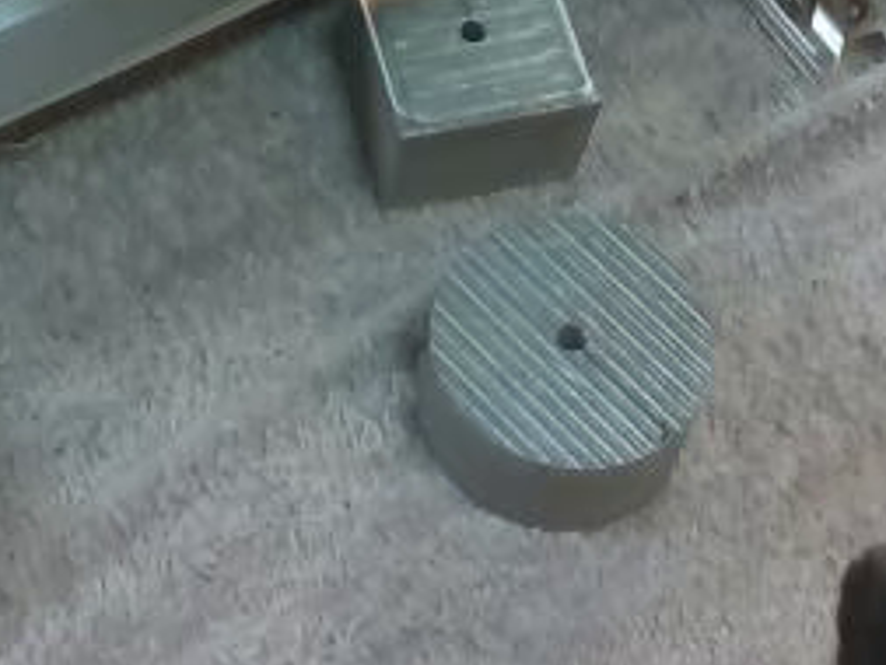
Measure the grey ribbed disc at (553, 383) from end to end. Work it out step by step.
True span: about 5.4 cm
Edges: (501, 516), (615, 230)
Span in pixels = sqrt((615 - 501)^2 + (516 - 230)^2) = 308 px
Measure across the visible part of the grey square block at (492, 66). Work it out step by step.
True span: about 4.2 cm
Edges: (356, 90), (580, 52)
Span in pixels = sqrt((580 - 356)^2 + (90 - 52)^2) = 227 px
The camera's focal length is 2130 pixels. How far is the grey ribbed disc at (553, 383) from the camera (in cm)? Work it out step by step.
Depth = focal length * true span / span in pixels = 2130 * 5.4 / 308 = 37.3 cm
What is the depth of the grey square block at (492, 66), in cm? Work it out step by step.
Depth = focal length * true span / span in pixels = 2130 * 4.2 / 227 = 39.4 cm
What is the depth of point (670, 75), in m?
0.429
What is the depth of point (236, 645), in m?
0.366
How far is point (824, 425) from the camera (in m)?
0.390
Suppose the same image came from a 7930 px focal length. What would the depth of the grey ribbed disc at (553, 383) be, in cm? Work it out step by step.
Depth = focal length * true span / span in pixels = 7930 * 5.4 / 308 = 139.0 cm
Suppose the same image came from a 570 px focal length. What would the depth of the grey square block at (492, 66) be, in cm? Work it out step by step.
Depth = focal length * true span / span in pixels = 570 * 4.2 / 227 = 10.5 cm
